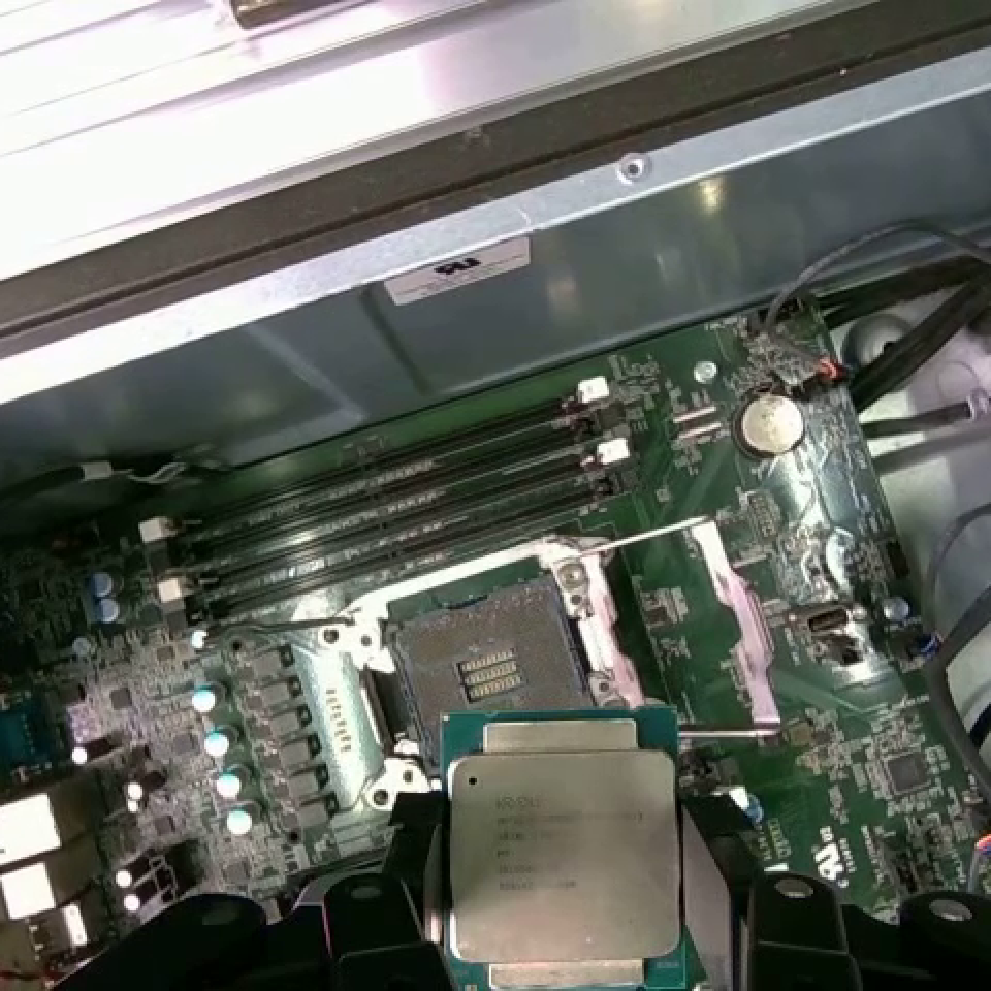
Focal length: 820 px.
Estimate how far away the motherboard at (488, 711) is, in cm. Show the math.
True size ≈ 28.6 cm
Endpoints: (89, 832), (909, 585)
Size in pixels = √((909 − 89)² + (832 − 585)²) = 856 px
Distance = focal length × true size ÷ size in pixels = 820 × 28.6 ÷ 856 = 27.4 cm
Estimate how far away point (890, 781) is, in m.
0.267
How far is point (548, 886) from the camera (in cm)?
14.6
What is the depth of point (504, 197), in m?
0.128
